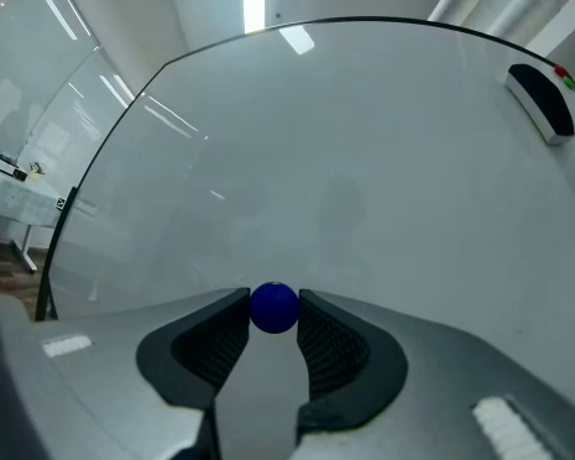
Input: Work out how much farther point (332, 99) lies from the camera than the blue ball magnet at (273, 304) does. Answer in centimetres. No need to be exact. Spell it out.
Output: eight centimetres
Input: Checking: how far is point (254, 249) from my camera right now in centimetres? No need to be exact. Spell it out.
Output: seventeen centimetres
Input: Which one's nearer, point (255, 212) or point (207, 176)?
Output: point (255, 212)
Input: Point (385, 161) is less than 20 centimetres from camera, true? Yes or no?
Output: yes
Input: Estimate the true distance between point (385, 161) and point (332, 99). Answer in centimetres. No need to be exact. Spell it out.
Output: eleven centimetres
